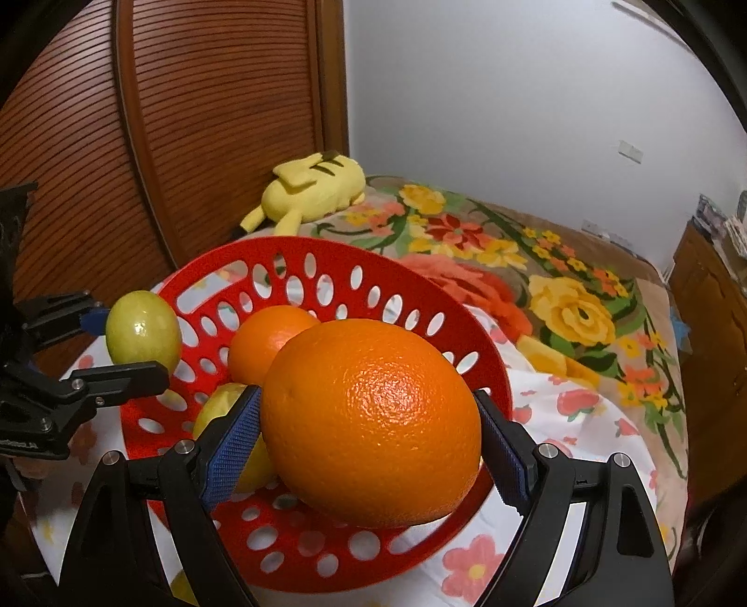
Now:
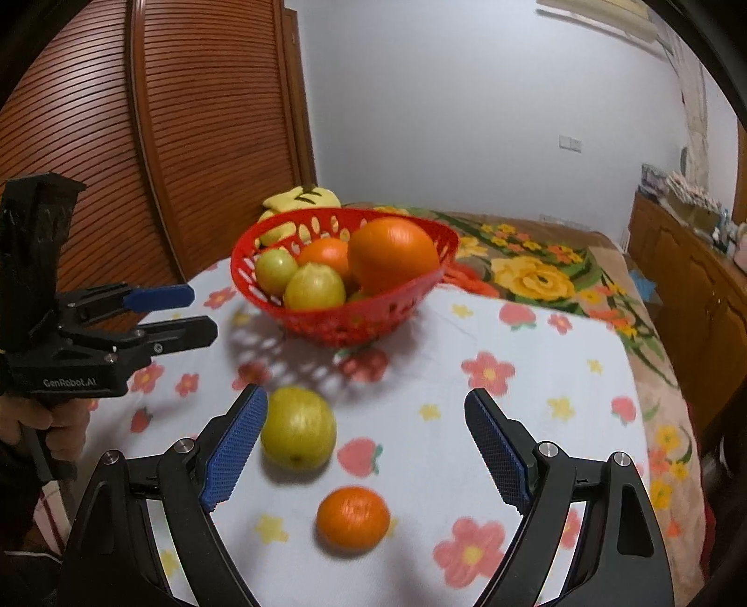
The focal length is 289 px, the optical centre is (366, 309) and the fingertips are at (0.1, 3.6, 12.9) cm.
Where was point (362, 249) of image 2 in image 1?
[295, 405]
